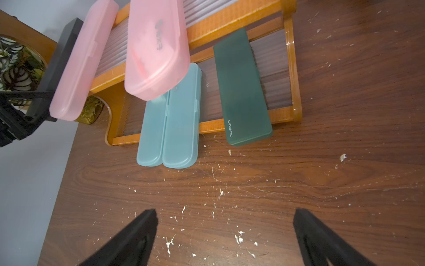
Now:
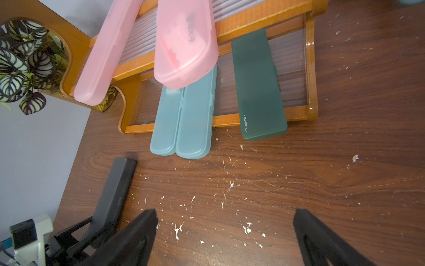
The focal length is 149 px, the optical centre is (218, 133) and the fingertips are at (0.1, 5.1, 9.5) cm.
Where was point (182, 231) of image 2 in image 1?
[173, 245]
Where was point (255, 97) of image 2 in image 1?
[239, 101]
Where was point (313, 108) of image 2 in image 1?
[297, 109]
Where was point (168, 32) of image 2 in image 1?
[138, 41]
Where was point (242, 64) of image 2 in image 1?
[224, 68]
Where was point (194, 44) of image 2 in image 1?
[162, 52]
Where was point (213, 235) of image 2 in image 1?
[205, 247]
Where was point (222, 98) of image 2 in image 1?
[208, 104]
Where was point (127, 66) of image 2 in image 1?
[104, 78]
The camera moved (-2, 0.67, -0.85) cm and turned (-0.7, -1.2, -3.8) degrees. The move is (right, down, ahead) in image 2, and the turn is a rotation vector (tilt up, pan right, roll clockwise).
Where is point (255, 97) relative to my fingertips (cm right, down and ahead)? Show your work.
Same point in image 1: (239, 101)
Lens distortion: small
Without the rotation = (239, 101) rotated by (0.7, 1.2, 3.8) degrees = (244, 101)
Disparity in x = 244 − 255 = -11 px
Pixels from centre = 244 − 218 = 26 px
Depth = (focal length × move right − pixels from centre × move ahead) ÷ disparity = (149 × (-2) − 26 × (-0.85)) ÷ (-11) = (-298 − (-22.1)) ÷ (-11) = -275.9 ÷ (-11) = 25.1 cm
Right of the camera ≈ 6.3 cm
Down from the camera ≈ -5.7 cm
From the fingertips = (right, down, depth) − fingertips = (6.3, -5.7, 25.1) − (0.1, 5.1, 9.5) = (6.2, -10.8, 15.6) cm
Between the fingers? no
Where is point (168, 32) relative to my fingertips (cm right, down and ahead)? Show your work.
Same point in image 1: (138, 41)
Lens distortion: small, but non-square pixels can throw off triangulation
Depth ≈ 17.2 cm
Right of the camera ≈ -5.8 cm
Down from the camera ≈ -10.9 cm
From the fingertips = (right, down, depth) − fingertips = (-5.8, -10.9, 17.2) − (0.1, 5.1, 9.5) = (-5.9, -16.0, 7.7) cm
Between the fingers? no
